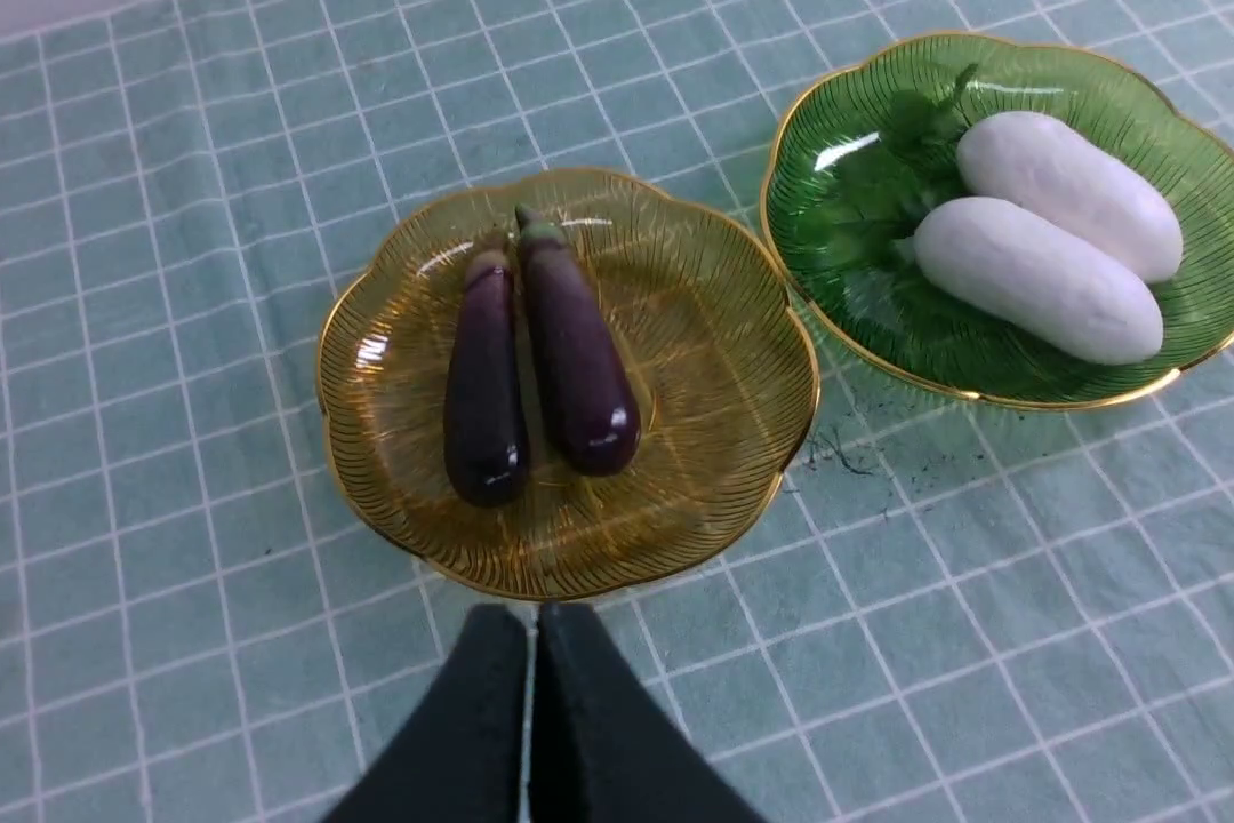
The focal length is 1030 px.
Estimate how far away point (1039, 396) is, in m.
0.506
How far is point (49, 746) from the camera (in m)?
0.470
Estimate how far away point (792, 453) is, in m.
0.496
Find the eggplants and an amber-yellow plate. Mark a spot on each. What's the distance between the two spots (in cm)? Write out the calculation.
Eggplants: pixel (576, 354), depth ≈ 50.4 cm
Amber-yellow plate: pixel (708, 457), depth ≈ 52.0 cm
Gap in the image plane ≈ 8.5 cm
Depth gap = 52.0 - 50.4 = 1.6 cm
Total distance = sqrt(gap in the image plane^2 + depth gap^2) = sqrt(8.5^2 + 1.6^2) = 8.6 cm
